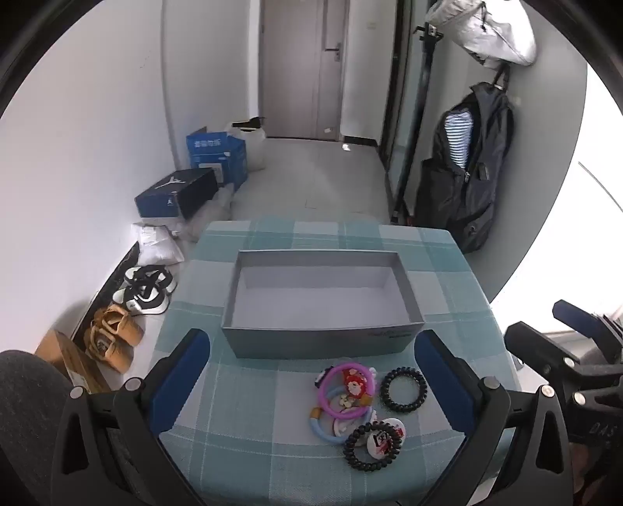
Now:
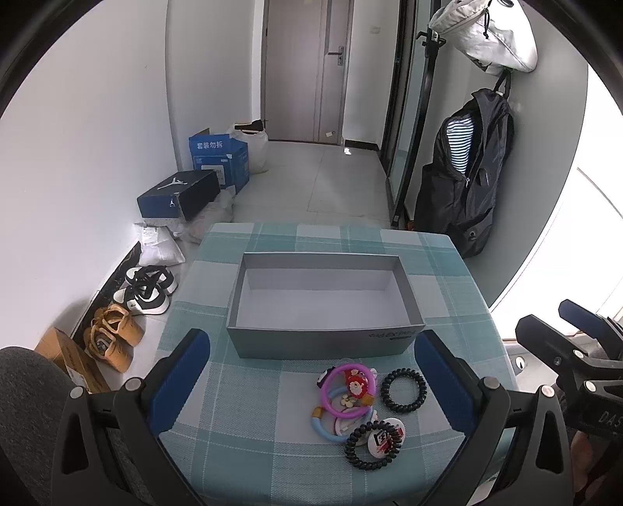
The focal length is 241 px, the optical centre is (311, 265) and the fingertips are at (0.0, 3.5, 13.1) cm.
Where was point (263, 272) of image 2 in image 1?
[259, 270]
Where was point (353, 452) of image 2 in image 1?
[352, 453]
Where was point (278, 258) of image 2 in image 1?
[274, 255]
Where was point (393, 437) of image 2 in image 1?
[393, 438]
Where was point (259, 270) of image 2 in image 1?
[255, 268]
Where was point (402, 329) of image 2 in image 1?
[401, 327]
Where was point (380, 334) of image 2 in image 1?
[379, 333]
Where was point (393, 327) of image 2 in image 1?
[391, 326]
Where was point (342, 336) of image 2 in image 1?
[341, 335]
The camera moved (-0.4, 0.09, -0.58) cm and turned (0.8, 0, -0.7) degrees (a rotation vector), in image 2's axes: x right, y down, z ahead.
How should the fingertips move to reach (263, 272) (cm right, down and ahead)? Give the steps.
Match in image 1: (259, 270)
Lens distortion: small
With the camera's turn undone = (259, 270) rotated by (-0.8, 0, 0.7) degrees = (259, 273)
Parallax in x = 259 - 263 = -4 px, too small to triangulate
Estimated depth ≈ 27.6 cm
Right of the camera = (x - centre x) * depth / focal length = (263 - 311) * 27.6 / 241 = -5.5 cm
Down from the camera = (y - centre y) * depth / focal length = (272 - 265) * 27.6 / 241 = 0.8 cm
Offset = (right, down, depth) - fingertips = (-5.5, 0.8, 27.6) - (0.0, 3.5, 13.1) = (-5.5, -2.7, 14.5) cm
Would the fingertips close on that exact spot? no
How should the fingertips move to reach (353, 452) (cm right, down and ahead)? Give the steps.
Match in image 1: (352, 453)
Lens distortion: too large to triangulate
Estimated depth ≈ 16.1 cm
Right of the camera ≈ 3.7 cm
Down from the camera ≈ 16.4 cm
Offset = (right, down, depth) - fingertips = (3.7, 16.4, 16.1) - (0.0, 3.5, 13.1) = (3.7, 12.9, 3.0) cm
Would the fingertips close on that exact spot? no
